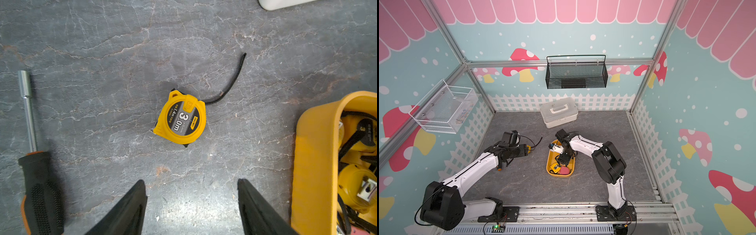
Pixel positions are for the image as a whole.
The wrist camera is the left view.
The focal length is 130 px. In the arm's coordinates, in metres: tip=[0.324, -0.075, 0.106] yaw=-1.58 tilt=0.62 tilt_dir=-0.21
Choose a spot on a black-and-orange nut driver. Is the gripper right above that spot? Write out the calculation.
Black-and-orange nut driver: pixel (39, 183)
Spot straight below the gripper: (181, 161)
Error right in the image ≈ -0.160 m
Error up in the image ≈ -0.013 m
Image right, in the arm's axes = (cos(yaw), sin(yaw)) = (cos(-1.58), sin(-1.58)) = (-0.009, -1.000)
Image up, in the arm's axes = (-sin(yaw), cos(yaw)) = (1.000, -0.009)
Move = error right · image right + error up · image up = -0.160 · (-0.009, -1.000) + (-0.013) · (1.000, -0.009) = (-0.012, 0.160) m
New position = tip + move = (0.324, -0.075) + (-0.012, 0.160) = (0.312, 0.085) m
Distance to move = √((-0.012)² + 0.160²) = 0.160 m
Lined up (within 0.02 m)? 0.160 ≥ 0.02, so no
